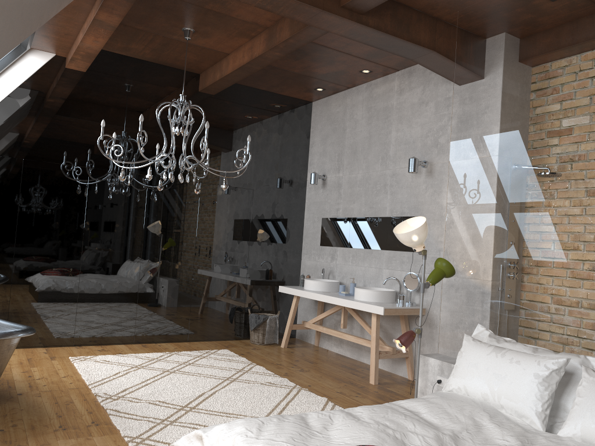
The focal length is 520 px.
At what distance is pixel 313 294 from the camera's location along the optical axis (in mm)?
5945

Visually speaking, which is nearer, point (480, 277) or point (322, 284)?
point (480, 277)

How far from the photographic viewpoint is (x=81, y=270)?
5753 mm

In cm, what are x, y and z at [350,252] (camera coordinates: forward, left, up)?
(635, -65, -37)

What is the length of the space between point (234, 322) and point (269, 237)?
1.22 m

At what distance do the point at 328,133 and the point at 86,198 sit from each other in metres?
3.17

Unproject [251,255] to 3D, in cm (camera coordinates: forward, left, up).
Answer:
(687, 62, -44)

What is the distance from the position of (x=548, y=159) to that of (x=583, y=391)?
5.20 ft

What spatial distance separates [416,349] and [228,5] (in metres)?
3.77

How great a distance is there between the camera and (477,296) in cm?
394

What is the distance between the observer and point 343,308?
5912mm

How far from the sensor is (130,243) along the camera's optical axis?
604 centimetres

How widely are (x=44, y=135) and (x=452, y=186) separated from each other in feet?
14.0

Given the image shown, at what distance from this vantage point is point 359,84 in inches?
254

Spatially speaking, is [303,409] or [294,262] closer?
[303,409]

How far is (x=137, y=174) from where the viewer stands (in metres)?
6.08

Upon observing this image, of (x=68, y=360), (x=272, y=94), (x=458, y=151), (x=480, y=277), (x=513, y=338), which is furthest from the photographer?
(x=272, y=94)

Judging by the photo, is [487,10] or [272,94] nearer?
[487,10]

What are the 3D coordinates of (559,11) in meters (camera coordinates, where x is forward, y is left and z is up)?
(3.57, -1.81, 1.46)

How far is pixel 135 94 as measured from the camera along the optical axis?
19.9 ft

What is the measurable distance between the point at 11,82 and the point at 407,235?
439 centimetres

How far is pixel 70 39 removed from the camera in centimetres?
514

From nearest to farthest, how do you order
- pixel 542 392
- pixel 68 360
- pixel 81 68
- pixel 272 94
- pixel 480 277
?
pixel 542 392
pixel 480 277
pixel 68 360
pixel 81 68
pixel 272 94
